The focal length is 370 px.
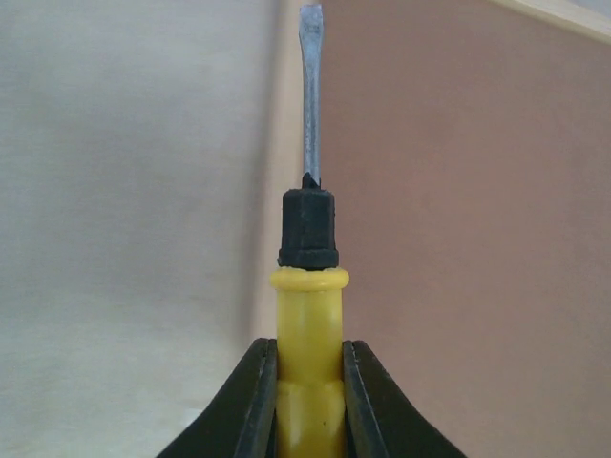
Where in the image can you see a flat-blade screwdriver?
[310, 315]

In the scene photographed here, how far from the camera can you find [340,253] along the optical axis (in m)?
0.190

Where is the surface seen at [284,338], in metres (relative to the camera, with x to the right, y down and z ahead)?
(-0.005, 0.024, 0.084)

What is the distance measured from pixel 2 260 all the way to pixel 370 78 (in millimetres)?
197

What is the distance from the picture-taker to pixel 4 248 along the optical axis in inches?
5.77

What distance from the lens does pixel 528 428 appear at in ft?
0.681

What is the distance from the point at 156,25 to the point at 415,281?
0.606 feet

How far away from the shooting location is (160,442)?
0.152m

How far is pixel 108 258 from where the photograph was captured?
157 millimetres

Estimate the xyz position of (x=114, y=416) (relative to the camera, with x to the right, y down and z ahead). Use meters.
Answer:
(-0.078, 0.075, 0.149)

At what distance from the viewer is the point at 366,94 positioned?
0.210 metres

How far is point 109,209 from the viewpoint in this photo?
0.160 m

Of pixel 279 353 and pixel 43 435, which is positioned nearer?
pixel 279 353

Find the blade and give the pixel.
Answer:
(311, 95)

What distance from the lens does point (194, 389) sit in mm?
159

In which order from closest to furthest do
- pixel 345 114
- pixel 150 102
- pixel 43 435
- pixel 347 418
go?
pixel 347 418 < pixel 43 435 < pixel 150 102 < pixel 345 114

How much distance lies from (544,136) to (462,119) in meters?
0.068

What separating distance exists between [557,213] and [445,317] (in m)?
0.112

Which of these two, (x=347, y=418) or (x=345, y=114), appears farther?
(x=345, y=114)
